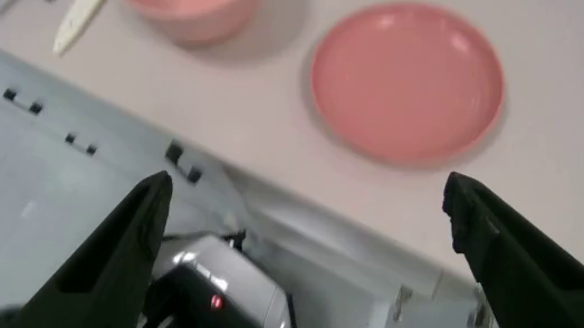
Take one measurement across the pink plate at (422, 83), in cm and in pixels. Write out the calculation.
True size ≈ 16.7 cm
Endpoints: (312, 83), (503, 83)
Size in pixels = 503 - 312 = 191 px
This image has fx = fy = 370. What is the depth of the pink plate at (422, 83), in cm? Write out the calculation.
Distance from the camera = focal length * true size / size in pixels = 370 * 16.7 / 191 = 32.4 cm
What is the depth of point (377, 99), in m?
0.342
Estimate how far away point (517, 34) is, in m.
0.351
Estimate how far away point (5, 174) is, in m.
1.244
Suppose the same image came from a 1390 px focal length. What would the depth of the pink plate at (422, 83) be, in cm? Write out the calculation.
Distance from the camera = focal length * true size / size in pixels = 1390 * 16.7 / 191 = 121.5 cm
